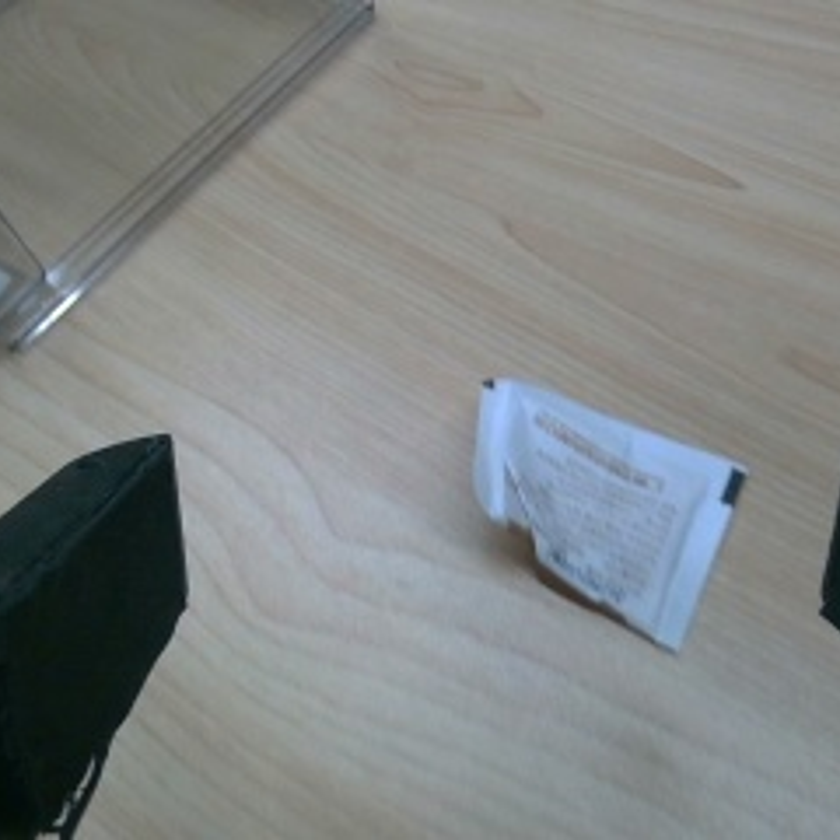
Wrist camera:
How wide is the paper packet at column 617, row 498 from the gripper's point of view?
5.8 centimetres

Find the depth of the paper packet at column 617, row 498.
18.1 centimetres

